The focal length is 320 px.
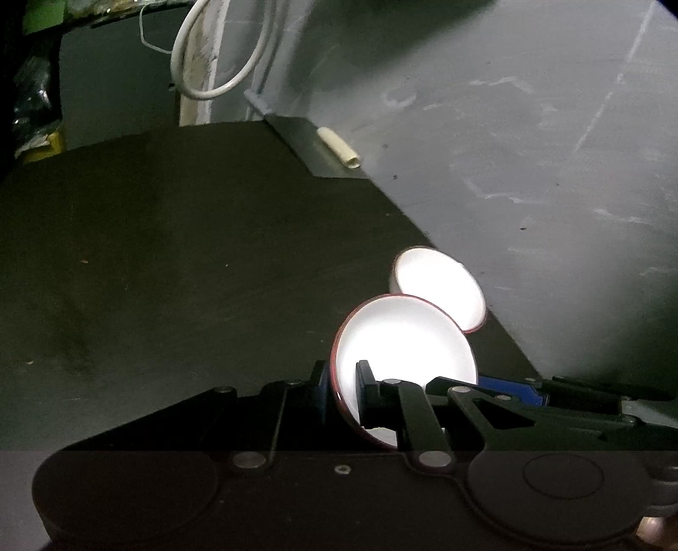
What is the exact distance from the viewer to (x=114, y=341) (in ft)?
0.56

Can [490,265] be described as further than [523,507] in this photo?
Yes

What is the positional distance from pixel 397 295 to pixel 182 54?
50.7 centimetres

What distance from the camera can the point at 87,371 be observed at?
15.1 centimetres

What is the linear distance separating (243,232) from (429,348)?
0.612 ft

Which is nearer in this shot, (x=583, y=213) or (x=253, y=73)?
(x=583, y=213)

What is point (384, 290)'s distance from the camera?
0.915ft

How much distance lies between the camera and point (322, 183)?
0.36 m

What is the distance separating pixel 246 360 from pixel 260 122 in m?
0.38

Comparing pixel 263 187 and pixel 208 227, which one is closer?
pixel 208 227

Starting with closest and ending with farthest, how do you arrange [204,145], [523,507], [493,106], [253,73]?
[523,507] < [493,106] < [204,145] < [253,73]

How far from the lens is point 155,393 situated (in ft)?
0.54

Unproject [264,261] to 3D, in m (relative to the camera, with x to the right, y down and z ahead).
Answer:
(-0.068, -0.024, 0.257)

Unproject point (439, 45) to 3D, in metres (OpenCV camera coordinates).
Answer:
(0.101, -0.261, 0.253)

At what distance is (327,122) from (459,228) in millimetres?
263

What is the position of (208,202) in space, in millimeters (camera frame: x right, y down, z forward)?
(-134, -86, 282)

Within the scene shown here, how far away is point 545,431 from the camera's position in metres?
0.06

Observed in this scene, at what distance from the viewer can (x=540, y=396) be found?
0.15 metres

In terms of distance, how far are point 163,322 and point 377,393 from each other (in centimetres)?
16.1

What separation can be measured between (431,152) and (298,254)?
0.19 meters

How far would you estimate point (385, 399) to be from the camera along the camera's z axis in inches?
4.25

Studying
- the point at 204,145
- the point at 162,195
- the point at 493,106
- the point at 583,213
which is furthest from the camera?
the point at 204,145

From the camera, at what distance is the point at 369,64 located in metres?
0.33
